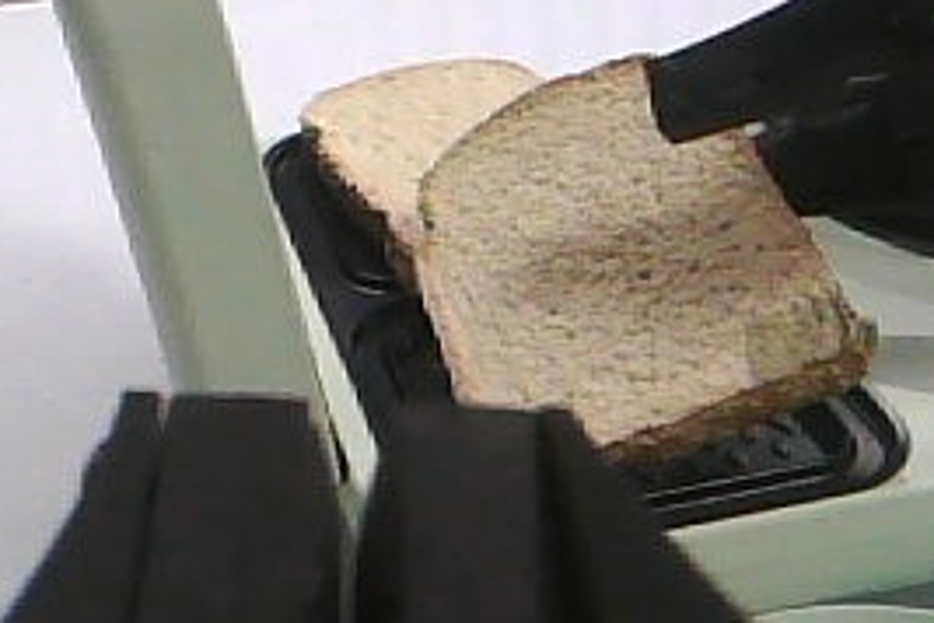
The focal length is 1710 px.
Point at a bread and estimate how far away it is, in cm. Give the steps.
Pixel: (613, 274)
Edges: (437, 335), (787, 200)
Size in the image = √((787 − 437)² + (335 − 200)²) = 375 px
Physical size ≈ 10.1 cm
Depth = focal length × physical size / size in the image = 1710 × 10.1 / 375 = 46.1 cm
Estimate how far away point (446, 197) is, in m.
0.51
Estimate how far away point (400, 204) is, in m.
0.55
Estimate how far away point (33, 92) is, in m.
0.82
